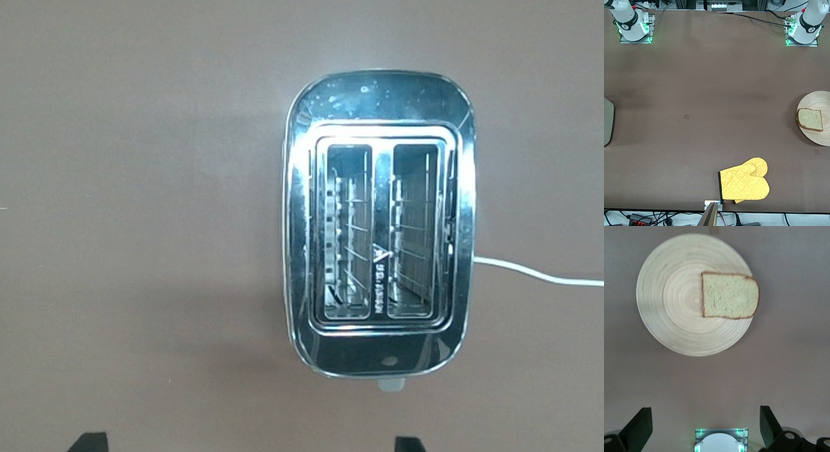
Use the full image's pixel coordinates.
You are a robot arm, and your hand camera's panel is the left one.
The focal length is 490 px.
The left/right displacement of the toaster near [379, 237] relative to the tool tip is 8.6 cm to the right.
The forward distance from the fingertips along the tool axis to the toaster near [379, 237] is 23.4 cm.
